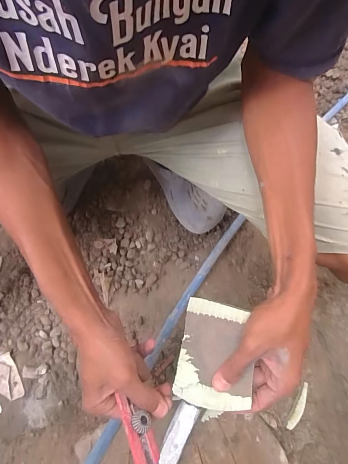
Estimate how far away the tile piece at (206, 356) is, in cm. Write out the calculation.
Endpoints: (213, 301), (213, 411)
True span ≈ 12.2 cm
Span in the image = 411 - 301 = 110 px
Focal length ≈ 310 px
Distance = focal length · true span / span in the image = 310 · 12.2 / 110 = 34.4 cm
